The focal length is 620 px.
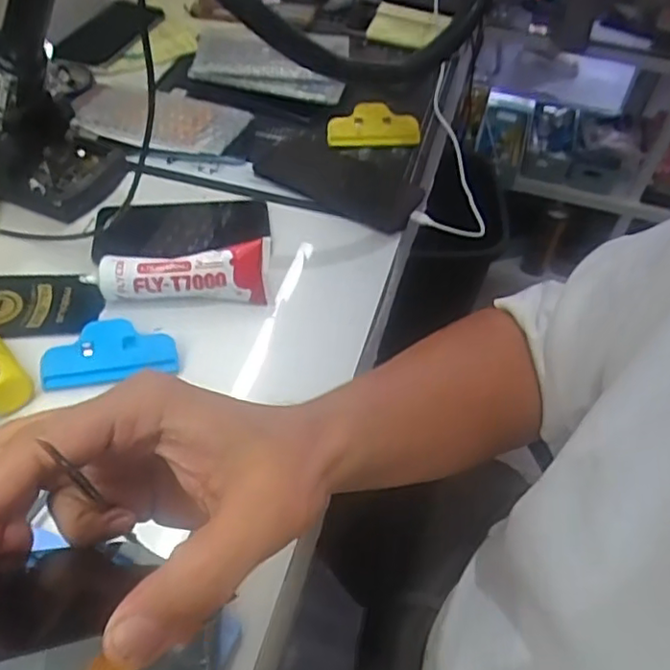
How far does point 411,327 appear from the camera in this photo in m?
1.086

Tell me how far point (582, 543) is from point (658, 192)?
4.518ft

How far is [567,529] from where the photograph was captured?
308 mm

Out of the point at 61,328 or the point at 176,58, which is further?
the point at 176,58

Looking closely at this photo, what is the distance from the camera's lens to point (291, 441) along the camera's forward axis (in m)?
0.251

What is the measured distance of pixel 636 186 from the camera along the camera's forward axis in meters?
1.419

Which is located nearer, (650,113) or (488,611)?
(488,611)

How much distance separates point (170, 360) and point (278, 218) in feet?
0.725

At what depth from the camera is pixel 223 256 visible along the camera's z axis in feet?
1.679

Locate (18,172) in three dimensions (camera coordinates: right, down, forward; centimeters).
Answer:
(-30.4, -15.6, 59.7)

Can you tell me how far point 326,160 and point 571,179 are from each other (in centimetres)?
91.6

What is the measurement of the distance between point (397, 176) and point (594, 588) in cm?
49.9

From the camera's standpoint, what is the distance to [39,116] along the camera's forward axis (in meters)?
0.580

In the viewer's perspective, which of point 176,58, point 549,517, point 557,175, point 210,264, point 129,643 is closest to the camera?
point 129,643

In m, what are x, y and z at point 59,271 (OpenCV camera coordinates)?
(-0.250, -0.058, 0.563)

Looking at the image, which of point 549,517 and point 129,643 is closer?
point 129,643

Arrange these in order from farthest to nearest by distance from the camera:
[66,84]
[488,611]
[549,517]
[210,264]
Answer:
[66,84] > [210,264] > [488,611] > [549,517]

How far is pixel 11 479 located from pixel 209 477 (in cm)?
6.6

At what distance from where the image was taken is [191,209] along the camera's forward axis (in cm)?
62.2

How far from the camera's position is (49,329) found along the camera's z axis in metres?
0.517

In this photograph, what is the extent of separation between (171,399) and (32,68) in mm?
445

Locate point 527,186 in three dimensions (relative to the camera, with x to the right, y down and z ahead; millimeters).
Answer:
(438, -337, 1414)

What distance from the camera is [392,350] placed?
1104mm
